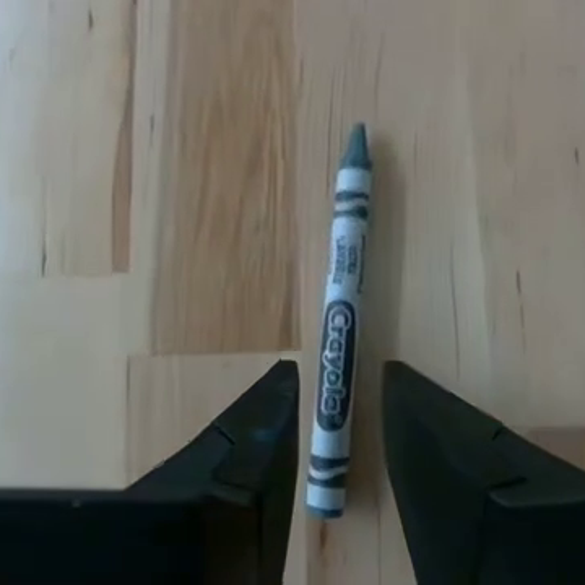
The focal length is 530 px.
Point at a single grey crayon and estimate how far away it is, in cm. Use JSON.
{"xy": [337, 325], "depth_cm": 11.9}
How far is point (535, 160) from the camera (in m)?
0.126
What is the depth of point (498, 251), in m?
0.124
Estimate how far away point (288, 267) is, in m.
0.130
